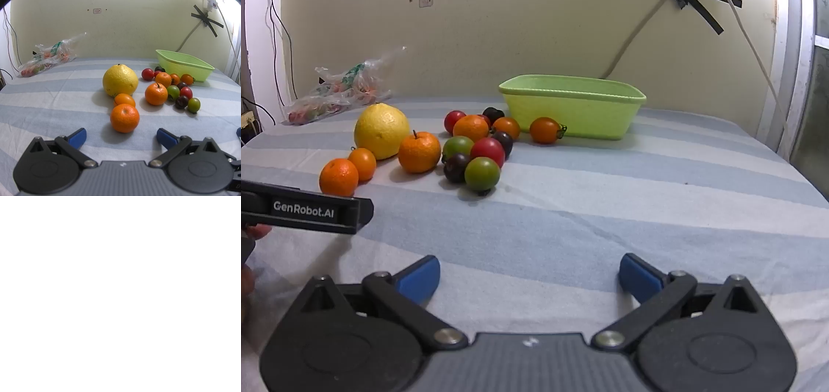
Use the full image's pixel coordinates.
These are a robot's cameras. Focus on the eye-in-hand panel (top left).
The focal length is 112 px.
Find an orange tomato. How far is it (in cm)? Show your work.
Pixel: (124, 99)
Endpoints: (113, 100), (134, 100)
Apparent size = 134 − 113 = 21 px
Actual size ≈ 3.3 cm
Depth = focal length × actual size / apparent size = 112 × 3.3 / 21 = 17.6 cm
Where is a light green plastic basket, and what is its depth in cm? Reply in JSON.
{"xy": [196, 65], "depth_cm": 23.9}
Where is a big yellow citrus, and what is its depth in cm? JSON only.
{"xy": [120, 80], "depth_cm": 18.7}
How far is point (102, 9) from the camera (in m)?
0.341
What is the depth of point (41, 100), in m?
0.215
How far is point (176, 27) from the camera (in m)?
0.381
